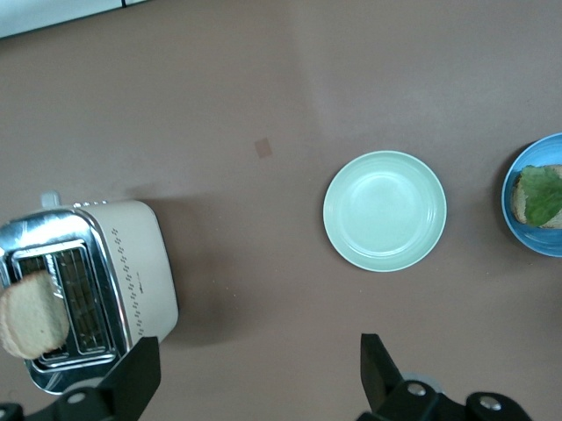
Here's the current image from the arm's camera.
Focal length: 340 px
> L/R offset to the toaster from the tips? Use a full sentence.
Lining my fingers up with the toaster takes a sideways move of 22.1 cm left.
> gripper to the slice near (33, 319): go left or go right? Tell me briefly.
The slice near (33, 319) lies to the gripper's left.
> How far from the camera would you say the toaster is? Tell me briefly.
Measured from the camera, the toaster is 43.0 cm away.
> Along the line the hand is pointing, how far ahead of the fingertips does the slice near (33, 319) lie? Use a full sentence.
The forward offset of the slice near (33, 319) from the gripper's fingertips along the approach axis is 25.3 cm.
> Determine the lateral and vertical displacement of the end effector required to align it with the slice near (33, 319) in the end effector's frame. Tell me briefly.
The gripper should go 30.5 cm left and 9.3 cm down.
